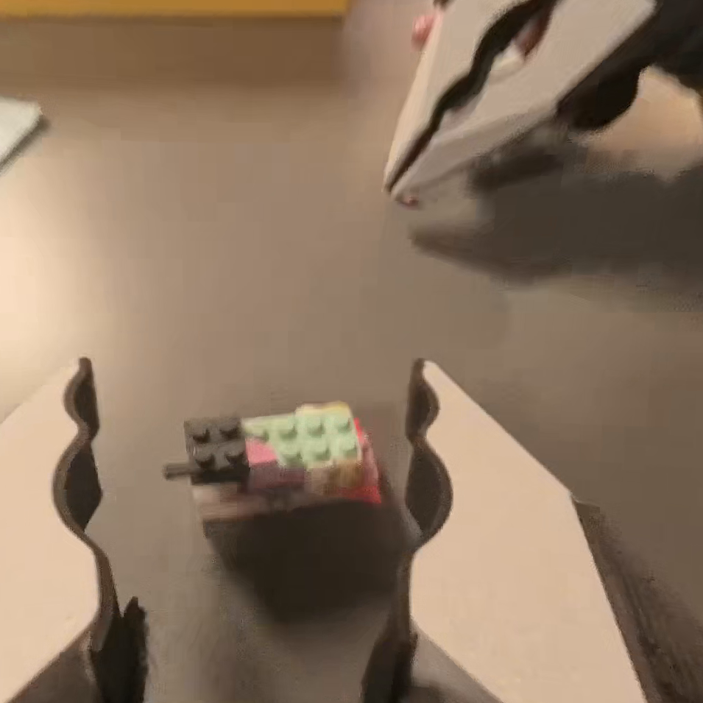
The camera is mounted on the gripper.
Operator: How much distance separates the camera from the grey table at [203, 215]?
A) 94mm
B) 156mm
C) 57mm
D) 260mm
Robot: D
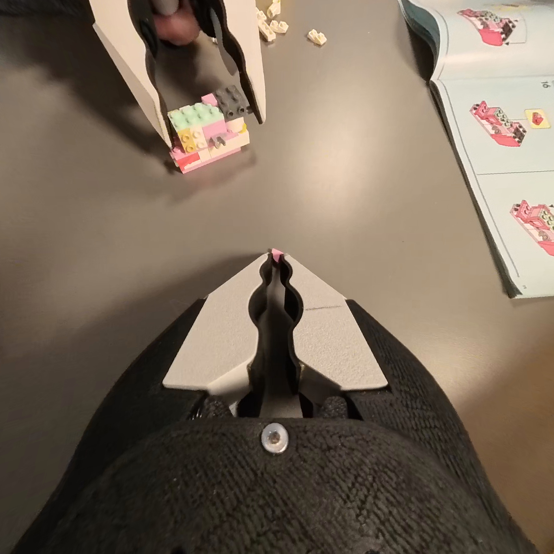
Operator: How much distance separates the camera from the spot at pixel [212, 300]?
A) 416mm
B) 200mm
C) 96mm
Robot: C
